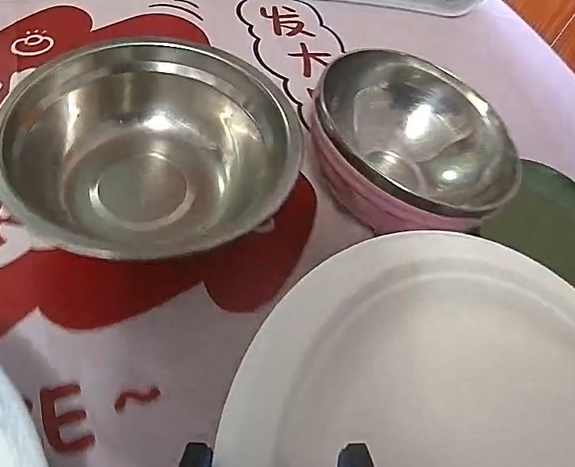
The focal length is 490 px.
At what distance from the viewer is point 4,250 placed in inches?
8.71

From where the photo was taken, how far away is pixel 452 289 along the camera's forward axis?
0.594 ft

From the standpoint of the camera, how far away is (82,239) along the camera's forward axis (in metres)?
0.18

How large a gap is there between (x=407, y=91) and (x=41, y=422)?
26.4 centimetres

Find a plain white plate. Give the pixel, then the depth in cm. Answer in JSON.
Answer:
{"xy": [470, 433], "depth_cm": 15.8}

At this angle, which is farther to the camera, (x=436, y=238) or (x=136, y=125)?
(x=136, y=125)

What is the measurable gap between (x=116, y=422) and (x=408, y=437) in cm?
12.3

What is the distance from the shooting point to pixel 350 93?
0.855 feet

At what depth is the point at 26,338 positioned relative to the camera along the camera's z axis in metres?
0.20

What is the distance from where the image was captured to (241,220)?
20.8 centimetres

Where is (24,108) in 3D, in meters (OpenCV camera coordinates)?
(-0.131, -0.070, 0.219)

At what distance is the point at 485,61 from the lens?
47.0 centimetres

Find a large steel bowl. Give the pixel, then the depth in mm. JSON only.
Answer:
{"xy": [146, 155], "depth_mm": 271}

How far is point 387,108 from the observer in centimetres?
27.8

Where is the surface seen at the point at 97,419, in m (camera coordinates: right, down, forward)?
(-0.083, 0.078, 0.188)

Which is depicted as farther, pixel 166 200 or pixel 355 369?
pixel 166 200

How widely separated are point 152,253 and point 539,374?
16.6cm

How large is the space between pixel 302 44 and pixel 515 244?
0.751ft
